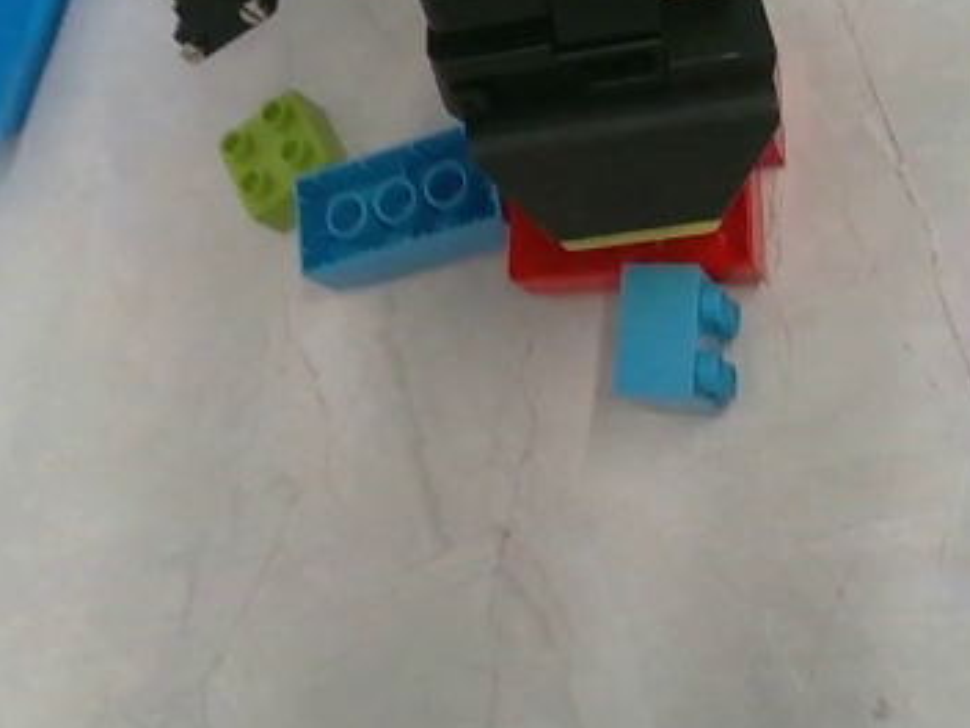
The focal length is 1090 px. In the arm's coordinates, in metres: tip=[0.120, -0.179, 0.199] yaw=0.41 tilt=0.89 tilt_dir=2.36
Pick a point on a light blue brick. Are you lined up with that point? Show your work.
Light blue brick: at (679, 318)
Going straight down, the gripper lands at: (800, 605)
Gap right in the picture ≈ -0.016 m
Gap up in the picture ≈ 0.065 m
Picture right, in the arm's axes = (cos(yaw), sin(yaw)) = (cos(0.41), sin(0.41)) = (0.917, 0.399)
Picture up, in the arm's axes = (-sin(yaw), cos(yaw)) = (-0.399, 0.917)
Move = gap right × picture right + gap up × picture up = -0.016 × (0.917, 0.399) + 0.065 × (-0.399, 0.917) = (-0.041, 0.053) m
Goal = tip + move = (0.120, -0.179) + (-0.041, 0.053) = (0.079, -0.126) m
Distance to move = √((-0.041)² + 0.053²) = 0.067 m
Lined up (within 0.02 m)? 0.067 ≥ 0.02, so no
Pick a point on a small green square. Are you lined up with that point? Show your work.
Small green square: at (287, 139)
Going straight down, the gripper lands at: (800, 605)
Gap right in the picture ≈ -0.132 m
Gap up in the picture ≈ 0.135 m
Picture right, in the arm's axes = (cos(yaw), sin(yaw)) = (cos(0.41), sin(0.41)) = (0.917, 0.399)
Picture up, in the arm's axes = (-sin(yaw), cos(yaw)) = (-0.399, 0.917)
Move = gap right × picture right + gap up × picture up = -0.132 × (0.917, 0.399) + 0.135 × (-0.399, 0.917) = (-0.175, 0.071) m
Goal = tip + move = (0.120, -0.179) + (-0.175, 0.071) = (-0.055, -0.108) m
Distance to move = √((-0.175)² + 0.071²) = 0.189 m
Lined up (within 0.02 m)? 0.189 ≥ 0.02, so no
